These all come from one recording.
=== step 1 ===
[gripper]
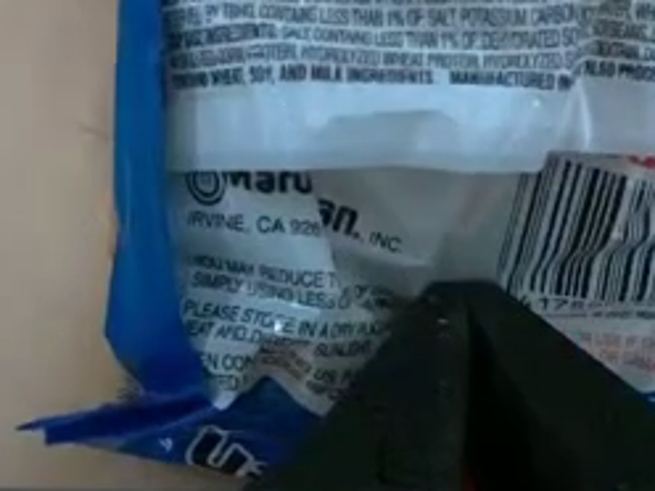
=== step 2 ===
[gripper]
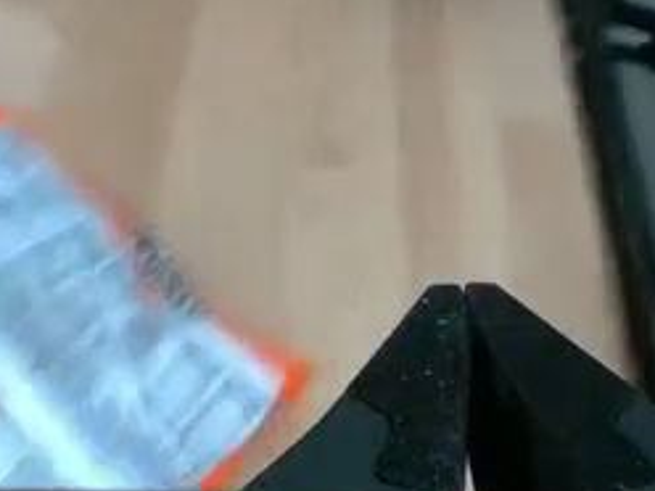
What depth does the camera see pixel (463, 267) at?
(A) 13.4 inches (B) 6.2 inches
A
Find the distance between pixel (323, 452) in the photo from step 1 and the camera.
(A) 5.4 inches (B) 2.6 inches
B
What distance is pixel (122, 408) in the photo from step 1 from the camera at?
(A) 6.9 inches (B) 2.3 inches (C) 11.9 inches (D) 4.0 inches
D
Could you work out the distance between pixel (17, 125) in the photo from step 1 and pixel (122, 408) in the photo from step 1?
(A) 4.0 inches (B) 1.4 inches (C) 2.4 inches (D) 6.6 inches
B
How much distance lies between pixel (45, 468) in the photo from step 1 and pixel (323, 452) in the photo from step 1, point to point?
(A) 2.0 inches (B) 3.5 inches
A
